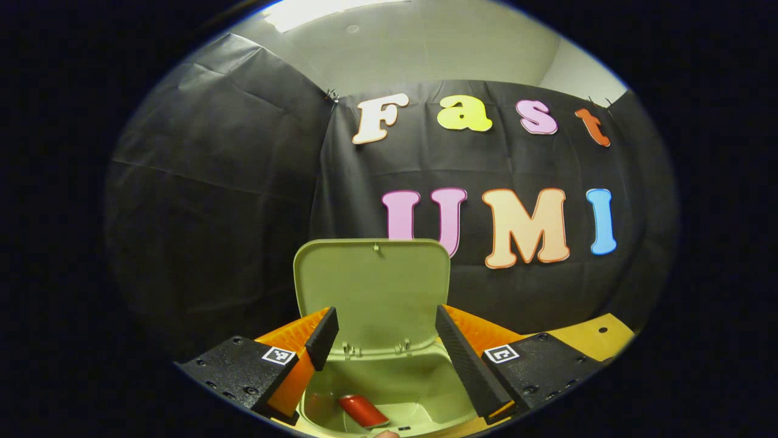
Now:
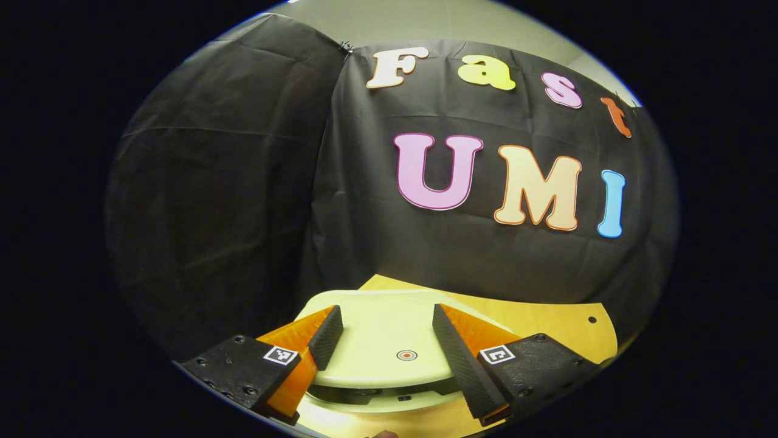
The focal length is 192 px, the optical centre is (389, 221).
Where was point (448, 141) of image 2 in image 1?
[434, 195]
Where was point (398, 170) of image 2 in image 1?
[388, 230]
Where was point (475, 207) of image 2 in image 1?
[466, 257]
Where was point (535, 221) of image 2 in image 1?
[526, 260]
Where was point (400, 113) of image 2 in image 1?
[386, 170]
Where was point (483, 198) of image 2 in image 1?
[473, 248]
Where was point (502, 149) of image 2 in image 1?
[486, 196]
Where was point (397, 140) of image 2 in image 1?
[385, 199]
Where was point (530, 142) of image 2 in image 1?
[512, 182]
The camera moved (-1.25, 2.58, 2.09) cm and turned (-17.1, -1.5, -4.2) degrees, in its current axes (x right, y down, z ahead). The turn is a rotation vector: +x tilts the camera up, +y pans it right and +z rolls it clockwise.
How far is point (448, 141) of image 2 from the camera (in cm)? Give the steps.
In image 1: (434, 195)
Lens distortion: too large to triangulate
Depth ≈ 57.7 cm
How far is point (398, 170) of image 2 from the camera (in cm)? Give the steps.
In image 1: (388, 230)
Lens distortion: too large to triangulate
Depth ≈ 66.8 cm
